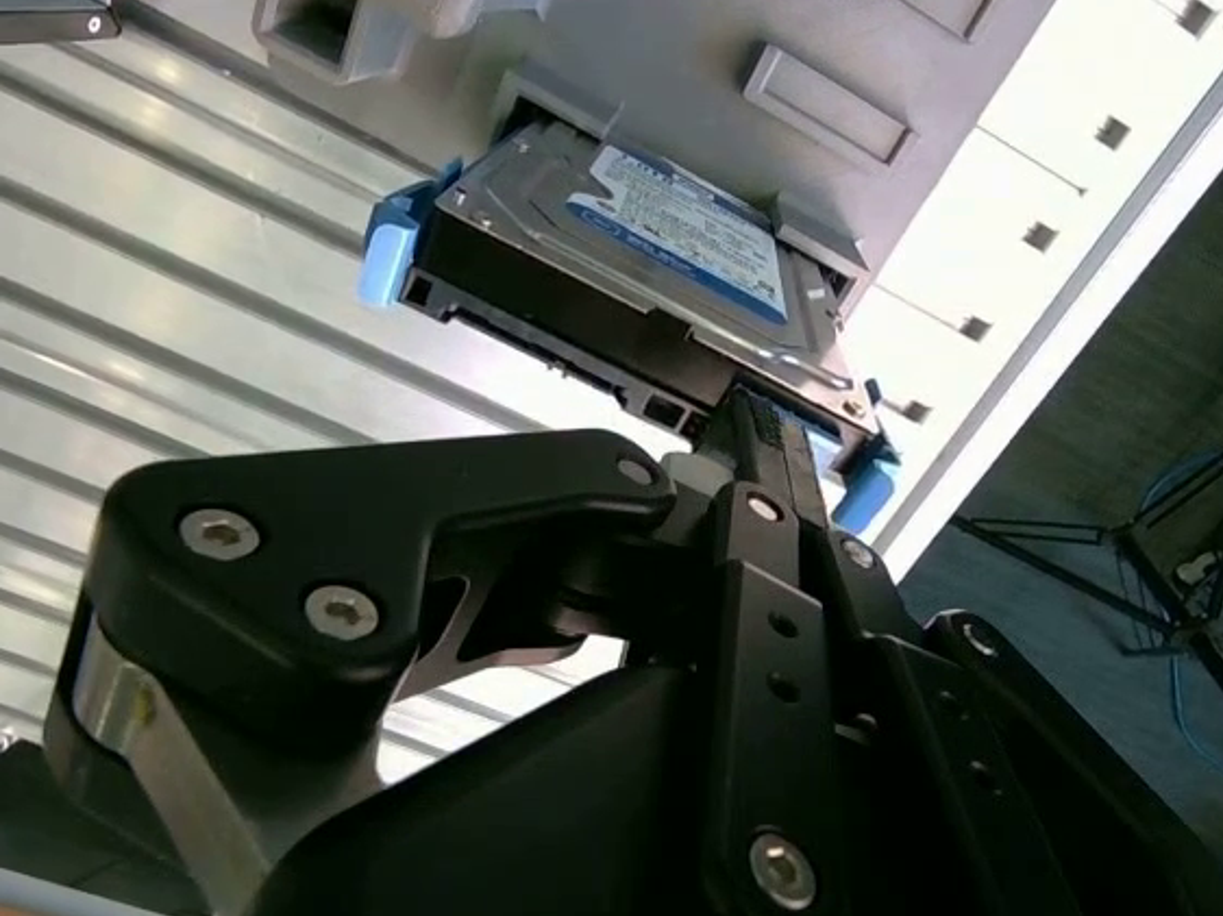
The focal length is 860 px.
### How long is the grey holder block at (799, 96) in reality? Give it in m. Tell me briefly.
It's about 0.055m long.

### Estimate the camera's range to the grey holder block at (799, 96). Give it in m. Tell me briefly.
About 0.275m from the camera.

